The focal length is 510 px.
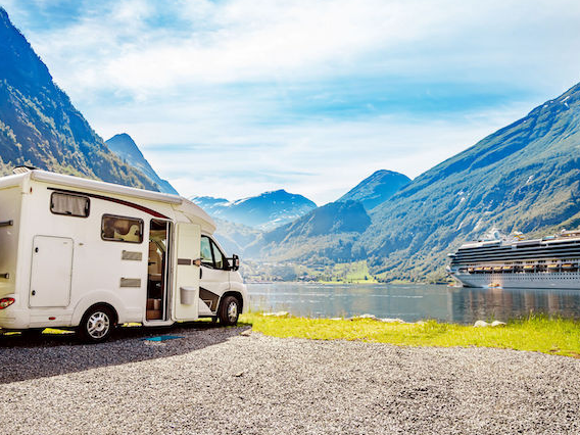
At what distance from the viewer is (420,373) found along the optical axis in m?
7.02

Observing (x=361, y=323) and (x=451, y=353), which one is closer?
(x=451, y=353)

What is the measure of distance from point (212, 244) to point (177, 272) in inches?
58.5

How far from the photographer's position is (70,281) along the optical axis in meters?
9.10

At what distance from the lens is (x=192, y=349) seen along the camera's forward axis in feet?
29.5

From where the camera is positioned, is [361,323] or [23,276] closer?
[23,276]

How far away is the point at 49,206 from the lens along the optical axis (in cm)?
891

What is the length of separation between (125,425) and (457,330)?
9.41 m

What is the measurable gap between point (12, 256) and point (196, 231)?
4.20 meters

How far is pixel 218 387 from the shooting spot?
6.27 metres

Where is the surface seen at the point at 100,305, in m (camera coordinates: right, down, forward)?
(-3.65, 1.70, 9.71)

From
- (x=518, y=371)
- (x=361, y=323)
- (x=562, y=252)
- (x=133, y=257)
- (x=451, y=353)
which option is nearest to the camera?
(x=518, y=371)

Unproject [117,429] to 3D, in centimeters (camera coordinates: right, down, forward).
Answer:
(-162, 200, 477)

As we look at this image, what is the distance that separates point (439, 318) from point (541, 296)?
34.4 m

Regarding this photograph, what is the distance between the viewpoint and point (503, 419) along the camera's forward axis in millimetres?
5143

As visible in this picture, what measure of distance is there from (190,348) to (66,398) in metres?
3.46

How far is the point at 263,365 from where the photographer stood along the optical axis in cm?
756

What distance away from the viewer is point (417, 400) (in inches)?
226

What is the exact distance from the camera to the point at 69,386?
6.25 m

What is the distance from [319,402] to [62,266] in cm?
566

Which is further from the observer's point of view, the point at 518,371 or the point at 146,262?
the point at 146,262

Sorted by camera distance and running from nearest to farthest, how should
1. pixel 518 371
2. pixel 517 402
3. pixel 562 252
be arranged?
pixel 517 402, pixel 518 371, pixel 562 252

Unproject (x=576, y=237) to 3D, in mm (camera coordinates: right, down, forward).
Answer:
(43908, 3059, 78586)
